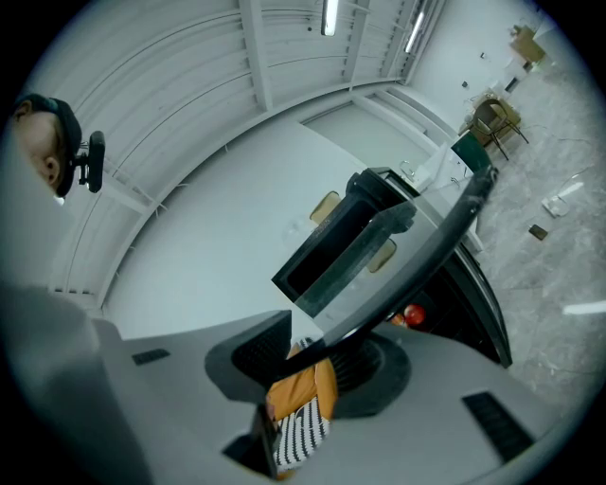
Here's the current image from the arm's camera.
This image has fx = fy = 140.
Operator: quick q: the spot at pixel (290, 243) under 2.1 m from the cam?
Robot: yes
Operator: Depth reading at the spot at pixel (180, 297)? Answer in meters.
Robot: 1.01 m
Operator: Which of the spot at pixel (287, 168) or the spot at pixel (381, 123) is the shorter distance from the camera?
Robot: the spot at pixel (287, 168)
